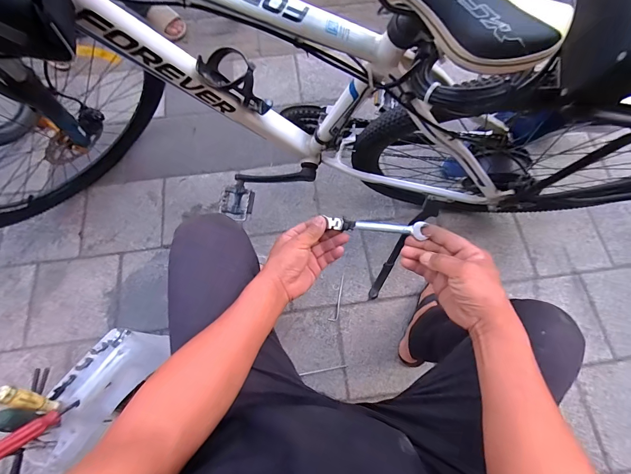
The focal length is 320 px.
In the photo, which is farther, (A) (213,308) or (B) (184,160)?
(B) (184,160)

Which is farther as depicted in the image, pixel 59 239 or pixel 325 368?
pixel 59 239

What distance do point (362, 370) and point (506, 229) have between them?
631 mm

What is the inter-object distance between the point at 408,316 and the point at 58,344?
97.2 cm

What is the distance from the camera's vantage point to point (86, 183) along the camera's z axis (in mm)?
1037

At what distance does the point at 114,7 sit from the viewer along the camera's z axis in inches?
15.71

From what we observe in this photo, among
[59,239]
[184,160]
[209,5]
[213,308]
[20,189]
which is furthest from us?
[184,160]

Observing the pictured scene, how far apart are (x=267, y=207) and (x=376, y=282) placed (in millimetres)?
415

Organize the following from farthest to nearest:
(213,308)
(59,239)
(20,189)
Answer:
(59,239), (20,189), (213,308)

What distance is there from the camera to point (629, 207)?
1.038m

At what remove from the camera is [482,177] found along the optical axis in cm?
62.0

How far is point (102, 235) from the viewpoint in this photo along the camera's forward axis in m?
1.002

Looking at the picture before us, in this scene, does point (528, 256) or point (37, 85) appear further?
point (528, 256)

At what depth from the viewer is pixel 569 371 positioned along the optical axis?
1.432 ft

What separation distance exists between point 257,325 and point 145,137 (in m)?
0.928

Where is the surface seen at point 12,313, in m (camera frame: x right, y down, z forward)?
(-0.845, 0.214, 0.900)

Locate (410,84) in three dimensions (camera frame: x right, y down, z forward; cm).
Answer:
(12.9, -20.5, 43.6)

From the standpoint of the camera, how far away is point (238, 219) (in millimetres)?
780

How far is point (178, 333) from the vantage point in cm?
47.3

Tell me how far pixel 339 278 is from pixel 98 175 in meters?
0.849

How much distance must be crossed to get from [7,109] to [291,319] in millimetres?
1248

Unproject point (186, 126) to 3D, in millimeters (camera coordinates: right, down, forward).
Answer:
(-449, -385, 1126)

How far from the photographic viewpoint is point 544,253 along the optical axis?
1008 millimetres
